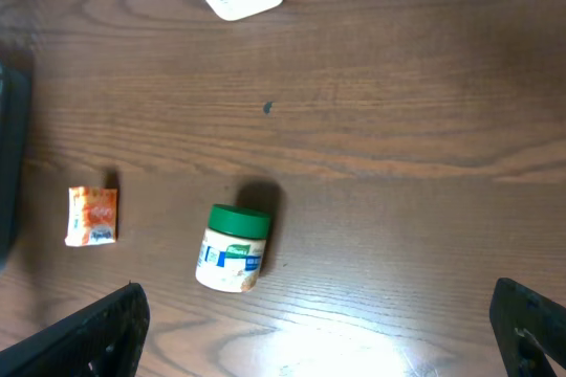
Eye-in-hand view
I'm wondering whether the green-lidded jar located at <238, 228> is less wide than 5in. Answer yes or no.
yes
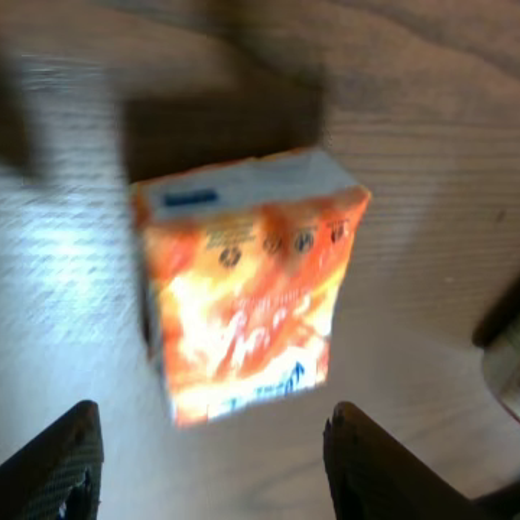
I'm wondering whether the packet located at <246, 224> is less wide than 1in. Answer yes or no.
no
